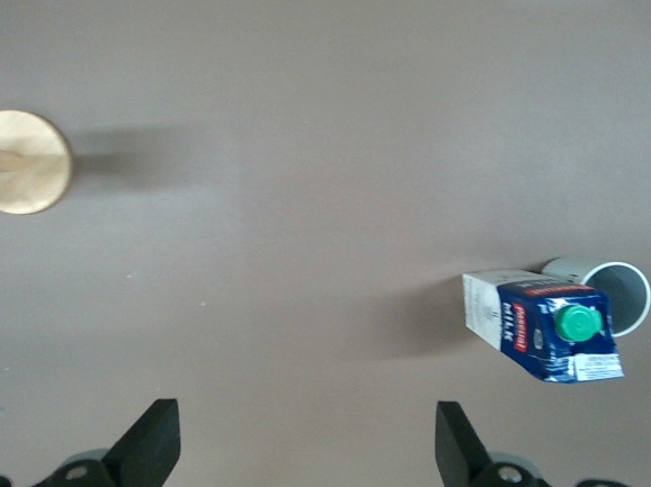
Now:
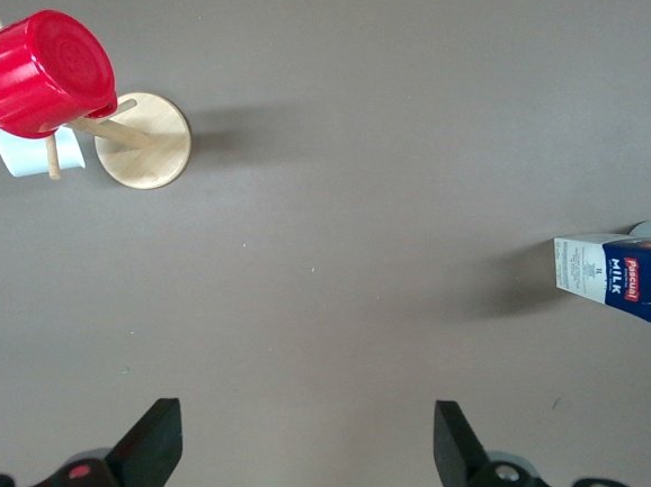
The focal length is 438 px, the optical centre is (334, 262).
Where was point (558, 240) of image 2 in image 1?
[465, 276]
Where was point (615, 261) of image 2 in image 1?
[507, 306]
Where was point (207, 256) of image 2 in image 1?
[89, 288]
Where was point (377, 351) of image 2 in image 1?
[274, 392]
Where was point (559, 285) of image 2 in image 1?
[467, 324]
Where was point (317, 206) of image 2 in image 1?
[207, 236]
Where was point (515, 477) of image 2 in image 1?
on the gripper
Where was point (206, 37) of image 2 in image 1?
[87, 53]
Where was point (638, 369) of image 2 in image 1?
[554, 414]
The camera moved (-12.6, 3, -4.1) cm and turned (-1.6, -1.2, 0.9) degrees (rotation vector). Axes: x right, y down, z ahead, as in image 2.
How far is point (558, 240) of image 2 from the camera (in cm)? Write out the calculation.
In image 1: (465, 276)
Lens distortion: small
With the camera's turn undone = (465, 276) rotated by (1.6, 1.2, -0.9) degrees = (475, 262)
Parallax in x = 475 - 558 = -83 px
Pixels from centre = 475 - 334 = 141 px
Depth = (focal length * move right - pixels from centre * move ahead) / parallax = (438 * (-12.6) - 141 * (-4.1)) / (-83) = (-5518.8 - (-578.1)) / (-83) = -4940.7 / (-83) = 59.5 cm
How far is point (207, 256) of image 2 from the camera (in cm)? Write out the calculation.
In image 1: (89, 288)
Lens distortion: small
With the camera's turn undone = (89, 288) rotated by (1.6, 1.2, -0.9) degrees = (102, 279)
Parallax in x = 102 - 207 = -105 px
Pixels from centre = 102 - 334 = -232 px
Depth = (focal length * move right - pixels from centre * move ahead) / parallax = (438 * (-12.6) - (-232) * (-4.1)) / (-105) = (-5518.8 - 951.2) / (-105) = -6470 / (-105) = 61.6 cm
